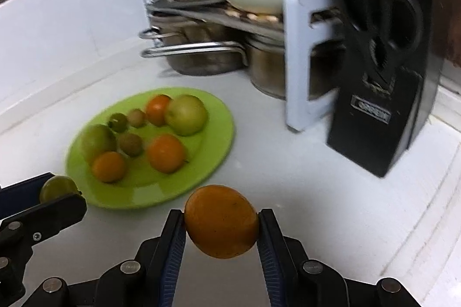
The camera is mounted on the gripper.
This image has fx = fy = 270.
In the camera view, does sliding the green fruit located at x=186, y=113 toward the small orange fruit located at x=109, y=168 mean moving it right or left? Left.
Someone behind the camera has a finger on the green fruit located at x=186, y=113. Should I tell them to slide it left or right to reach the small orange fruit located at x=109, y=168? Left.
